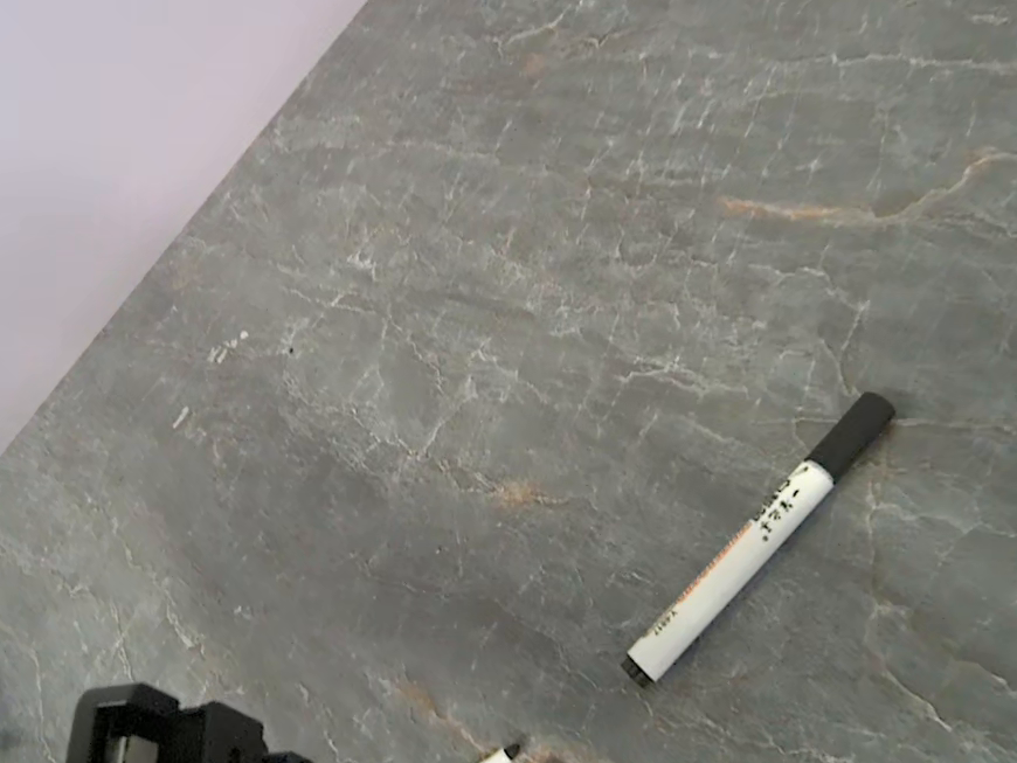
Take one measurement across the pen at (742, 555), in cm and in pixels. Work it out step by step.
True size ≈ 13.6 cm
Endpoints: (632, 677), (885, 400)
Size in pixels = √((885 - 632)² + (677 - 400)²) = 375 px
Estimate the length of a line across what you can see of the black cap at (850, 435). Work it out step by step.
True size ≈ 3.4 cm
Endpoints: (822, 468), (884, 398)
Size in pixels = √((884 - 822)² + (468 - 398)²) = 94 px
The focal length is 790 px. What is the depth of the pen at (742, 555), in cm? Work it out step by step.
Distance from the camera = focal length · true size / size in pixels = 790 · 13.6 / 375 = 28.7 cm
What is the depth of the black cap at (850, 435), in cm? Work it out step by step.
Distance from the camera = focal length · true size / size in pixels = 790 · 3.4 / 94 = 28.6 cm
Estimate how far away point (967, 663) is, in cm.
25.9
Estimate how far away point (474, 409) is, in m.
0.411
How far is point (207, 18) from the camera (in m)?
0.622
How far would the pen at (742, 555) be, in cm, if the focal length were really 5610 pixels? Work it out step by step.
Distance from the camera = focal length · true size / size in pixels = 5610 · 13.6 / 375 = 203.5 cm
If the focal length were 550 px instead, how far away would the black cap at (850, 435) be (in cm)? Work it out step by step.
Distance from the camera = focal length · true size / size in pixels = 550 · 3.4 / 94 = 19.9 cm
